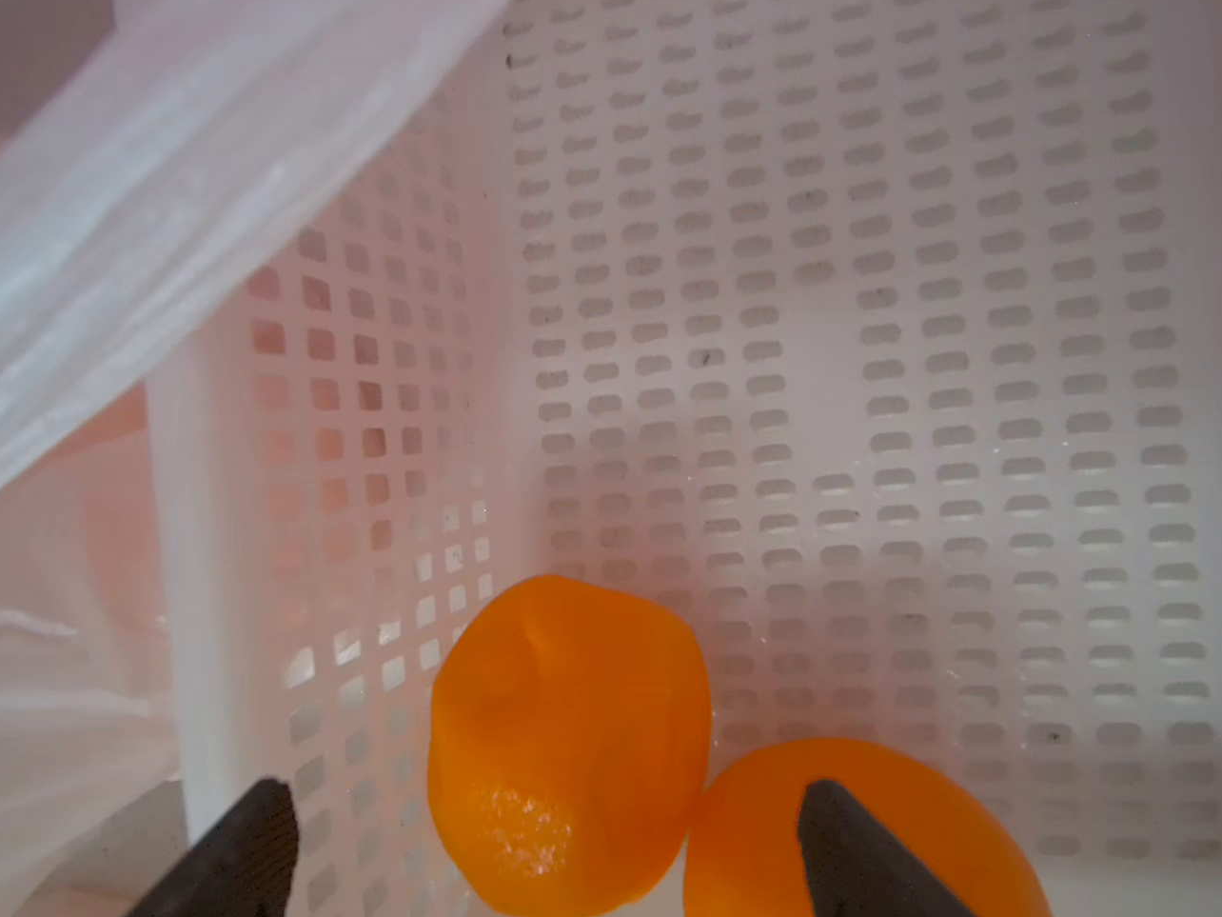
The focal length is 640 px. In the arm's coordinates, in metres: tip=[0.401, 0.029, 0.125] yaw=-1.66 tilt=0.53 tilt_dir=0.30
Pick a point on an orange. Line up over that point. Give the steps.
Orange: at (570, 728)
Where the gripper would land: (590, 711)
Offset right in the picture ~ -0.005 m
Offset up in the picture ~ -0.002 m
Picture right, in the arm's axes = (cos(yaw), sin(yaw)) = (cos(-1.66), sin(-1.66)) = (-0.089, -0.996)
Picture up, in the arm's axes = (-sin(yaw), cos(yaw)) = (0.996, -0.089)
Move = offset right * picture right + offset up * picture up = -0.005 * (-0.089, -0.996) + (-0.002) * (0.996, -0.089) = (-0.002, 0.005) m
New position = tip + move = (0.401, 0.029) + (-0.002, 0.005) = (0.399, 0.034) m
Distance to move = sqrt((-0.002)**2 + 0.005**2) = 0.005 m
Lined up before the move (within 0.02 m)? 0.005 < 0.02, so yes
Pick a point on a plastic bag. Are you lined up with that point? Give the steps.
Plastic bag: at (241, 98)
Where the gripper would land: (590, 711)
Offset right in the picture ~ -0.031 m
Offset up in the picture ~ 0.089 m
Picture right, in the arm's axes = (cos(yaw), sin(yaw)) = (cos(-1.66), sin(-1.66)) = (-0.089, -0.996)
Picture up, in the arm's axes = (-sin(yaw), cos(yaw)) = (0.996, -0.089)
Move = offset right * picture right + offset up * picture up = -0.031 * (-0.089, -0.996) + 0.089 * (0.996, -0.089) = (0.091, 0.023) m
New position = tip + move = (0.401, 0.029) + (0.091, 0.023) = (0.492, 0.052) m
Distance to move = sqrt(0.091**2 + 0.023**2) = 0.094 m
Lined up (within 0.02 m)? 0.094 >= 0.02, so no
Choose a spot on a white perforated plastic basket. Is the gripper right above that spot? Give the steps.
White perforated plastic basket: at (894, 292)
Where the gripper would land: (590, 711)
Offset right in the picture ~ 0.077 m
Offset up in the picture ~ 0.097 m
Picture right, in the arm's axes = (cos(yaw), sin(yaw)) = (cos(-1.66), sin(-1.66)) = (-0.089, -0.996)
Picture up, in the arm's axes = (-sin(yaw), cos(yaw)) = (0.996, -0.089)
Move = offset right * picture right + offset up * picture up = 0.077 * (-0.089, -0.996) + 0.097 * (0.996, -0.089) = (0.090, -0.085) m
New position = tip + move = (0.401, 0.029) + (0.090, -0.085) = (0.491, -0.056) m
Distance to move = sqrt(0.090**2 + (-0.085)**2) = 0.124 m
Lined up (within 0.02 m)? 0.124 >= 0.02, so no
